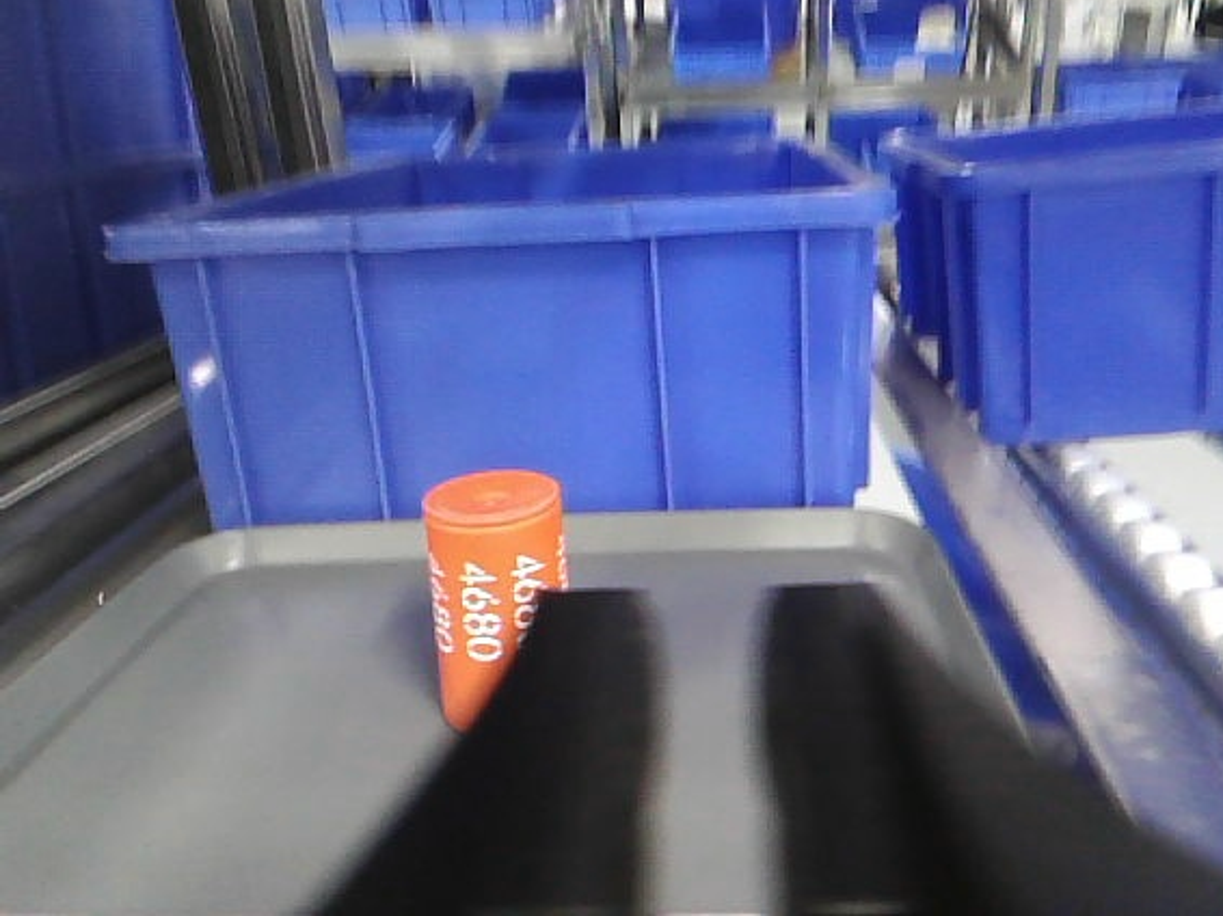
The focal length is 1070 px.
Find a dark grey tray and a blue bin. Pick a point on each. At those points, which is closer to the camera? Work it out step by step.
Dark grey tray: at (208, 748), depth ≈ 37.2 cm
Blue bin: at (392, 331), depth ≈ 50.1 cm
Compare the depths: 37.2 < 50.1
Closer: dark grey tray
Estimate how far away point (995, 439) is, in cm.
65.1
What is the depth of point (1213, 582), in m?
0.476
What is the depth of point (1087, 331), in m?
0.635
